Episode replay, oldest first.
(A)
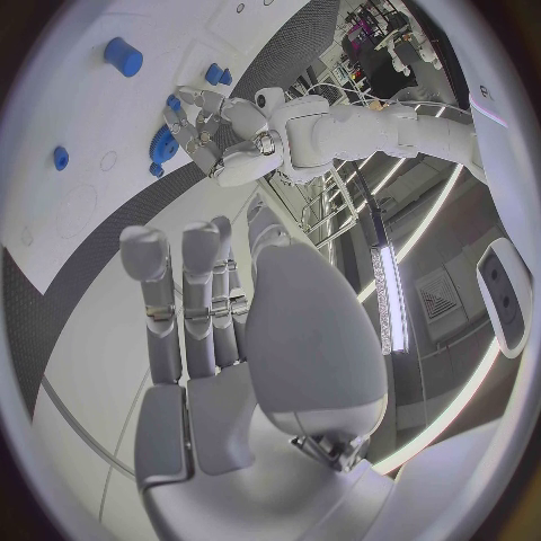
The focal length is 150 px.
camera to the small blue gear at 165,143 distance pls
6.9 inches
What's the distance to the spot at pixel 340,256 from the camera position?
88.2 inches
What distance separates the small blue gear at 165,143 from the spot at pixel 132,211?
5.7 inches
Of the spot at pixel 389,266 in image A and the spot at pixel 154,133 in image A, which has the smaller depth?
the spot at pixel 154,133 in image A
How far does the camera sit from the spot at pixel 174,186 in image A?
13.8 inches
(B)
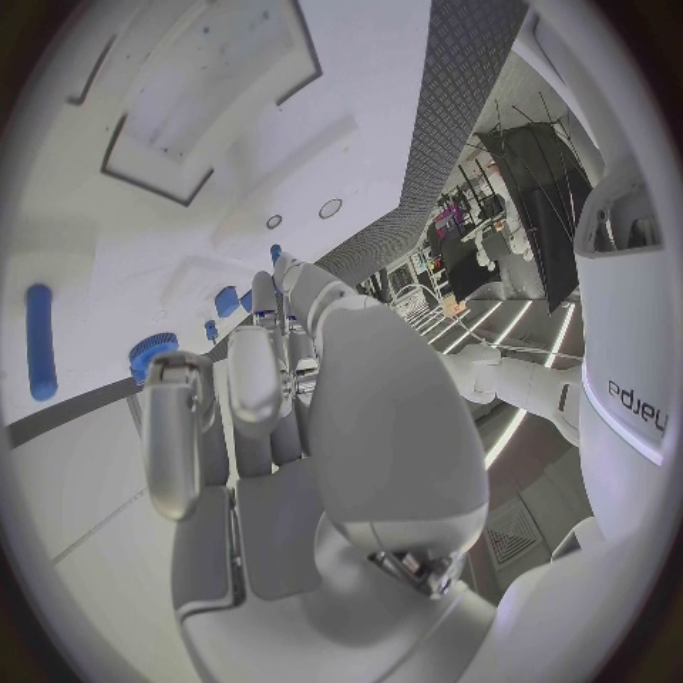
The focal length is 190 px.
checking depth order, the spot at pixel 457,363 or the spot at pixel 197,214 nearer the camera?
the spot at pixel 197,214
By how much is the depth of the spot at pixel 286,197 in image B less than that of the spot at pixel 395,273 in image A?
14.3 inches
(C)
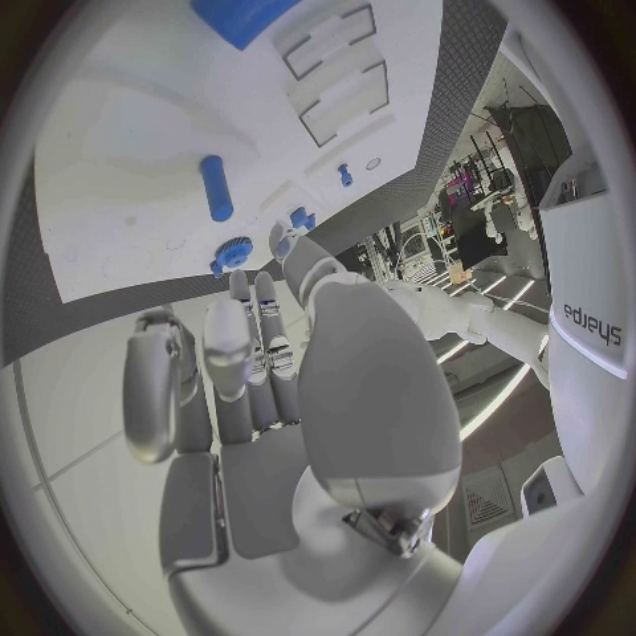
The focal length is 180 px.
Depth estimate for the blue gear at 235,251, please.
10.0 inches
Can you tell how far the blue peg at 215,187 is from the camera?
3.9 inches
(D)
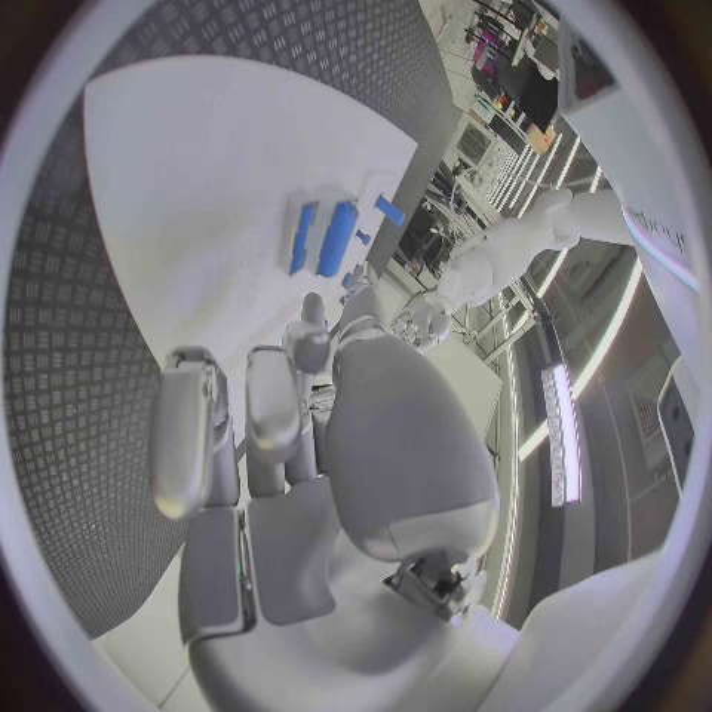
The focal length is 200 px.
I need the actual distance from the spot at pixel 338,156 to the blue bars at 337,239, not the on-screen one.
2.3 inches
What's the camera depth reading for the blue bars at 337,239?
6.5 inches
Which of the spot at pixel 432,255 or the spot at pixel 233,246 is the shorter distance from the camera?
the spot at pixel 233,246
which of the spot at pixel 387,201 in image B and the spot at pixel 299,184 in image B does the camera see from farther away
the spot at pixel 387,201 in image B
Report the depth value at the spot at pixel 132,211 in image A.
9.2 inches
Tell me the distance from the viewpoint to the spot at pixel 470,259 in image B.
92.9 inches
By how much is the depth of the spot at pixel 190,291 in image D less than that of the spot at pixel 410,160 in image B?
2.3 inches
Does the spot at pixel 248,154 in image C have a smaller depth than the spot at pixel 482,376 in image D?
yes
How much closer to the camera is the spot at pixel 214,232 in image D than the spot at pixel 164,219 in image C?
1.7 inches
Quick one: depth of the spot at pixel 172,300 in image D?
3.2 inches
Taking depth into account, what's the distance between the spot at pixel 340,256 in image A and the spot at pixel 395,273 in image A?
74.8 inches
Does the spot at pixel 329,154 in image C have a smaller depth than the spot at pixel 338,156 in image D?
no
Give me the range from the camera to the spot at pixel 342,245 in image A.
91.6 inches
